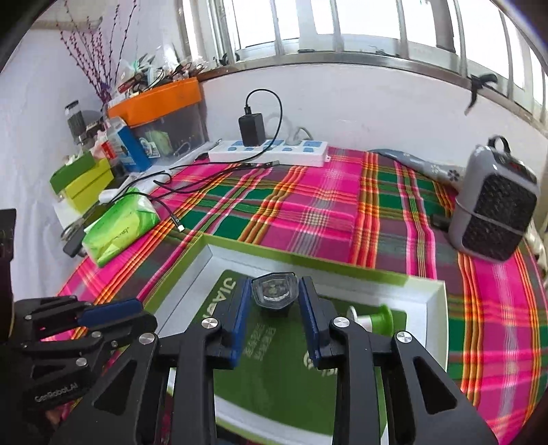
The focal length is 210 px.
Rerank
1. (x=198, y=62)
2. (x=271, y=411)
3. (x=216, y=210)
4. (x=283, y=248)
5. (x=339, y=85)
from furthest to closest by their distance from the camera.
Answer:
(x=198, y=62)
(x=339, y=85)
(x=216, y=210)
(x=283, y=248)
(x=271, y=411)

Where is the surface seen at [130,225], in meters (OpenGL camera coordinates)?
(-0.213, 0.006, -0.264)

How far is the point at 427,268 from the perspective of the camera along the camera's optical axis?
0.592 feet

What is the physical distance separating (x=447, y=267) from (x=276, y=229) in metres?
0.210

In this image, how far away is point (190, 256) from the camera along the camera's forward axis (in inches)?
7.83

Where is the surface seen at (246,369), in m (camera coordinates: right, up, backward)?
(-0.020, -0.109, -0.138)

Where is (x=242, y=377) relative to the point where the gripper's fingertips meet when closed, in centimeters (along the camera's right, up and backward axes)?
(-2.4, -7.8, -0.4)

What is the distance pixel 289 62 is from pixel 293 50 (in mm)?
50

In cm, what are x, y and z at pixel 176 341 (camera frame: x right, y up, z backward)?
(-3.8, -4.4, -6.9)

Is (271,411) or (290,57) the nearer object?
(271,411)

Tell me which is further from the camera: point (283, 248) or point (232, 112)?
point (232, 112)

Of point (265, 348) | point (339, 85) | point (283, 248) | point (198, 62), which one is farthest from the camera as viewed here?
point (198, 62)

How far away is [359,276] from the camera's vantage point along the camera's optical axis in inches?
6.43

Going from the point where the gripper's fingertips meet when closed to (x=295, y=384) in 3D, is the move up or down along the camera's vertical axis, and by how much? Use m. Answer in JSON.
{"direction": "down", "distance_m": 0.078}

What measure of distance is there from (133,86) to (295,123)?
453mm

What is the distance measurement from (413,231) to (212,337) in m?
0.242

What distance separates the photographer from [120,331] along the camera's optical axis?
0.100 metres

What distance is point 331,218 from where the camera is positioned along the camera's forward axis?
247 mm

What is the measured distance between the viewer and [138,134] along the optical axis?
0.446 meters

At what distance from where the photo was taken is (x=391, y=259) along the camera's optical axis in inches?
7.80

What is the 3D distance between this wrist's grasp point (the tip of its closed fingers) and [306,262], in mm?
56

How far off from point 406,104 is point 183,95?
51.6 centimetres

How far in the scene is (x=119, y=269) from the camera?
0.235 meters

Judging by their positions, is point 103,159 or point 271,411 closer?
point 271,411

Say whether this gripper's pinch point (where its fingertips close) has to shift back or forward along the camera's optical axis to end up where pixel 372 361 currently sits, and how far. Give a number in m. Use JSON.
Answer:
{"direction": "back", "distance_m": 0.075}

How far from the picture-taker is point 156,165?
19.91 inches

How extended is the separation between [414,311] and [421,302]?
0.011 metres
